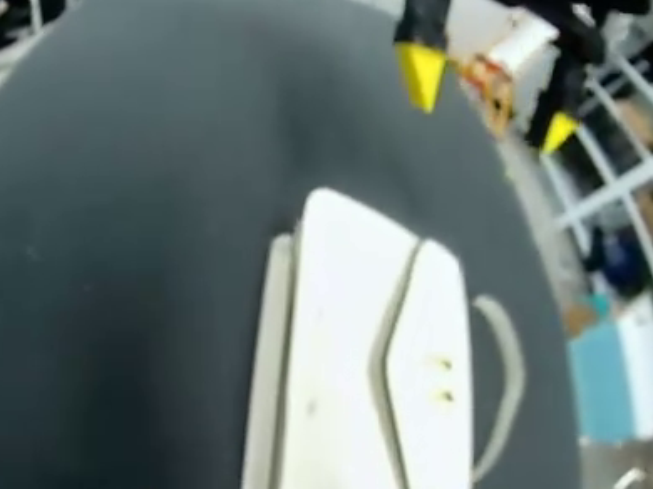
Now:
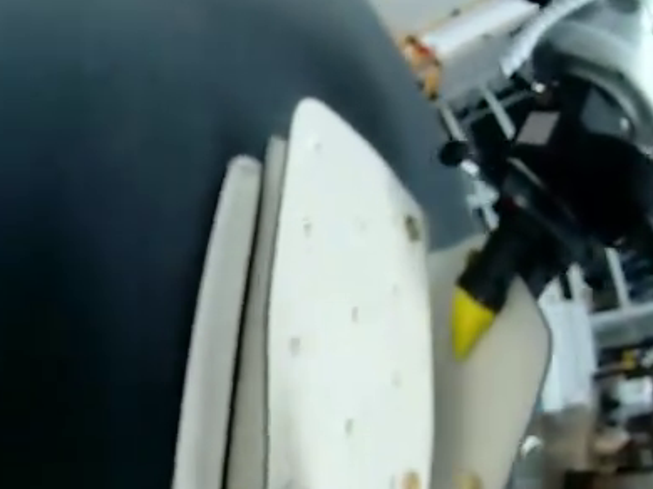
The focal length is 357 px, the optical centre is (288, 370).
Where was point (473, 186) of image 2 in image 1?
[561, 205]
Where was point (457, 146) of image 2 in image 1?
moved
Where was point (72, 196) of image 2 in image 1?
[162, 274]
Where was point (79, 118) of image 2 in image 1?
[160, 209]
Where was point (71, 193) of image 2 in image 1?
[161, 272]
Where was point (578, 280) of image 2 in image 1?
out of view
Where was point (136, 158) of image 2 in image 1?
[208, 241]
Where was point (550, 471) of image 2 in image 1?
out of view
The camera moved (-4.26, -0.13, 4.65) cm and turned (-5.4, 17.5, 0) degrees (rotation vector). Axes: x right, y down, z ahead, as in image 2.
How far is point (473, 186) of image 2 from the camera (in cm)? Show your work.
In image 1: (561, 205)
Lens distortion: too large to triangulate
Estimated depth ~ 247.0 cm
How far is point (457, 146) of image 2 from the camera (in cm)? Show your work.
In image 1: it moved, so can't triangulate
Estimated depth ~ 14.2 cm
